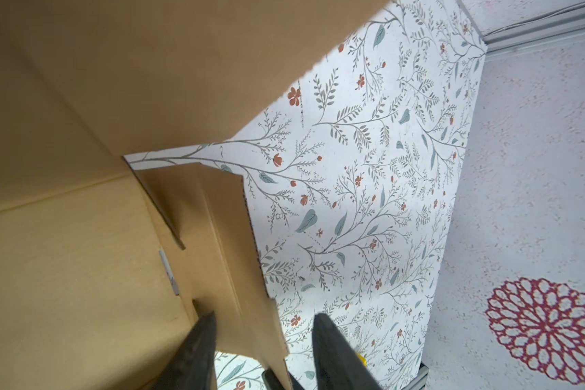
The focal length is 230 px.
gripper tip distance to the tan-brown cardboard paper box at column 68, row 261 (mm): 131
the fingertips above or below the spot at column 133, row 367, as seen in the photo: above
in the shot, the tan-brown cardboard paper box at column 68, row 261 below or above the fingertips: above
